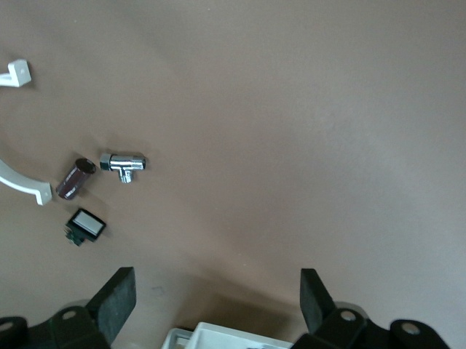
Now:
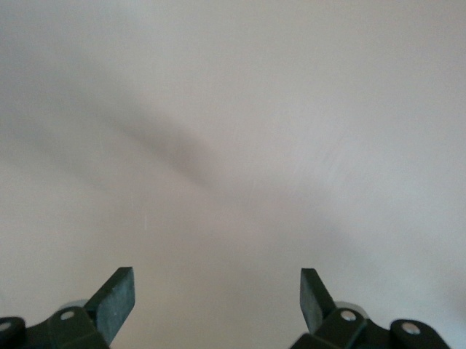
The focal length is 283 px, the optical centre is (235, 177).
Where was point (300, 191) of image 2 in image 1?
[336, 255]
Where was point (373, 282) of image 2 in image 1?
[372, 304]
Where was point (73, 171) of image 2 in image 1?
[211, 235]
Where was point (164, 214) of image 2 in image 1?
[256, 259]
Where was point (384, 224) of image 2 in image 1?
[385, 276]
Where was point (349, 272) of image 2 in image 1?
[358, 297]
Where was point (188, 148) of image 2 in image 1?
[276, 230]
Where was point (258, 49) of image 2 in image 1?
[327, 187]
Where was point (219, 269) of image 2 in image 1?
[281, 287]
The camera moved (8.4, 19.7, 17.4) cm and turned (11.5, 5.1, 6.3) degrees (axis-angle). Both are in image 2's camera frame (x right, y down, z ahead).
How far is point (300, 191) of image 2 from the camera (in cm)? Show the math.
Match in image 1: (336, 255)
Lens distortion: small
Without the rotation = (336, 255) rotated by (-11.5, -5.1, -6.3) degrees = (326, 306)
Shift in y = 306 - 191 = 115 px
Pixels from centre = 306 - 177 = 129 px
Depth = (focal length * move down - pixels from centre * move ahead) / shift = (283 * 19.7 - 129 * 17.4) / 115 = (5575.1 - 2244.6) / 115 = 3330.5 / 115 = 29.0 cm
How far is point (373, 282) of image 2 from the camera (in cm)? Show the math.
Match in image 1: (372, 304)
Lens distortion: small
Without the rotation = (372, 304) rotated by (-11.5, -5.1, -6.3) degrees = (372, 356)
Shift in y = 356 - 282 = 74 px
Pixels from centre = 356 - 177 = 179 px
Depth = (focal length * move down - pixels from centre * move ahead) / shift = (283 * 19.7 - 179 * 17.4) / 74 = (5575.1 - 3114.6) / 74 = 2460.5 / 74 = 33.2 cm
